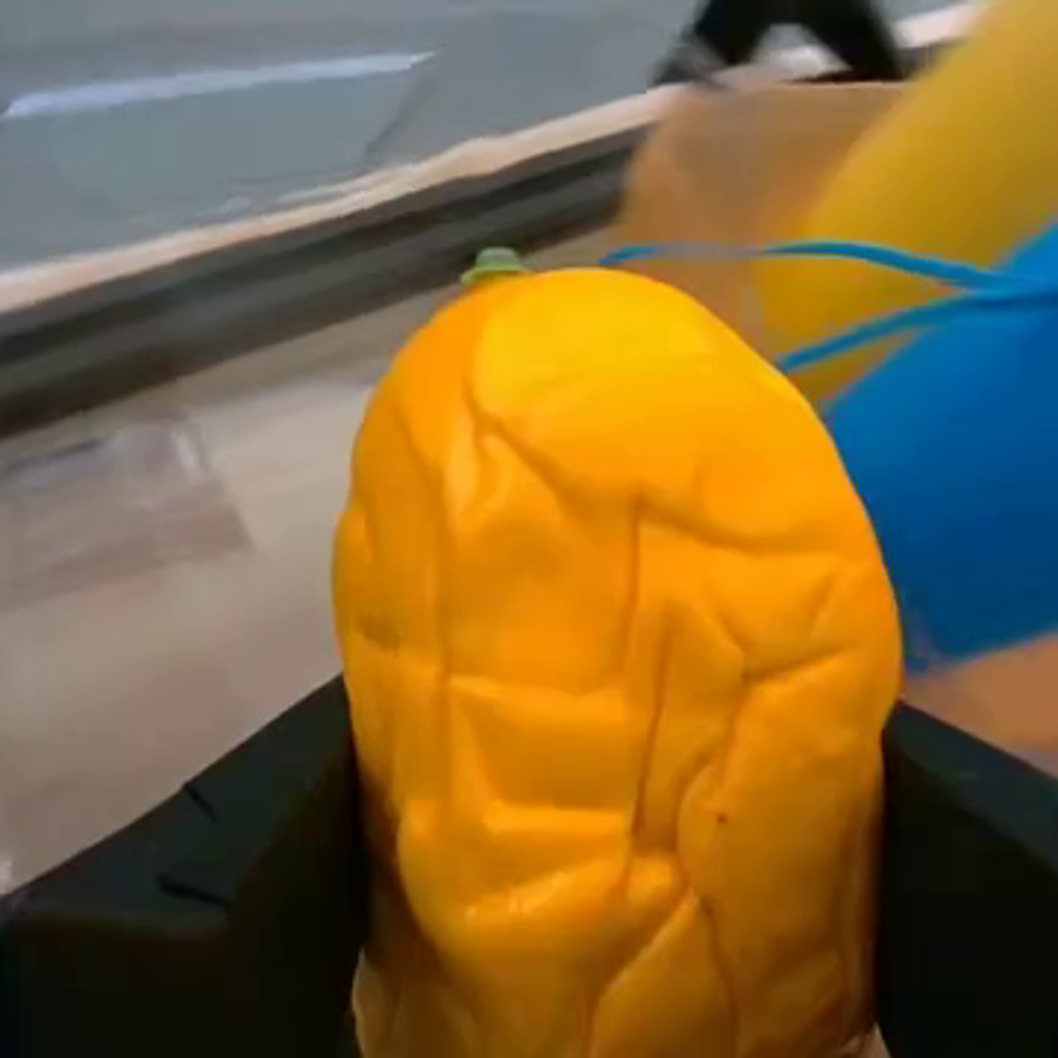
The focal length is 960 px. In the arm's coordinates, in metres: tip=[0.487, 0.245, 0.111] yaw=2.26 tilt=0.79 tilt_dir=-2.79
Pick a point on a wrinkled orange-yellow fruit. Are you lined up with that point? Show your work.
Wrinkled orange-yellow fruit: at (609, 648)
Going straight down, the gripper lands at: (601, 703)
Gap right in the image ≈ -0.013 m
Gap up in the image ≈ -0.003 m
Image right, in the arm's axes = (cos(yaw), sin(yaw)) = (cos(2.26), sin(2.26)) = (-0.636, 0.772)
Image up, in the arm's axes = (-sin(yaw), cos(yaw)) = (-0.772, -0.636)
Move = gap right × image right + gap up × image up = -0.013 × (-0.636, 0.772) + (-0.003) × (-0.772, -0.636) = (0.011, -0.008) m
New position = tip + move = (0.487, 0.245) + (0.011, -0.008) = (0.498, 0.237) m
Distance to move = √(0.011² + (-0.008)²) = 0.014 m
Lined up (within 0.02 m)? 0.014 < 0.02, so yes
